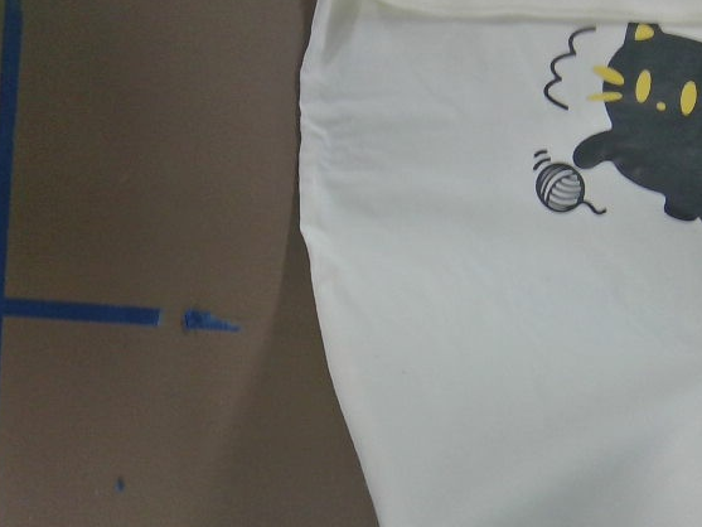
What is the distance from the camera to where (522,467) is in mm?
353

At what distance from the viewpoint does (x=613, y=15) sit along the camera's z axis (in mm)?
363

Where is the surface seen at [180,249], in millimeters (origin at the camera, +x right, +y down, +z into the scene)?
(-99, -8, 343)

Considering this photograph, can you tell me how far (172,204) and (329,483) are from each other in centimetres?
19.1

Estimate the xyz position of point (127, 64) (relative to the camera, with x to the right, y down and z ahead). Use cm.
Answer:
(-12.8, -11.4, 33.9)

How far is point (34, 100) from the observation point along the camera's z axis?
0.334 m

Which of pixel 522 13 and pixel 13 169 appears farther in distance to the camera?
pixel 522 13

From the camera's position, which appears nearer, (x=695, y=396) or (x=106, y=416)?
(x=106, y=416)

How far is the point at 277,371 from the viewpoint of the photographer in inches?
13.73

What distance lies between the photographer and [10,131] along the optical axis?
0.333 meters

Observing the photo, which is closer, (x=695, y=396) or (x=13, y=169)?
(x=13, y=169)

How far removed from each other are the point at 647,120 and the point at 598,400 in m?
0.176

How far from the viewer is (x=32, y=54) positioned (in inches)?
13.13

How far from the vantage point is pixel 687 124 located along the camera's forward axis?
0.370 metres

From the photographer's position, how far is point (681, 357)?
36.6 centimetres

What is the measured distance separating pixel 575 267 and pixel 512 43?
0.467 ft

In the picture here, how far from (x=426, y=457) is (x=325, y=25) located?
26.4cm

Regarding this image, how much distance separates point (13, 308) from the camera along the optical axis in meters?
0.334

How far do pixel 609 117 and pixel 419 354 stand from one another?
0.188 metres

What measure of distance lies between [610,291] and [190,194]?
263 millimetres

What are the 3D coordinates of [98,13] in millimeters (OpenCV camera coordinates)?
(-144, -142, 337)
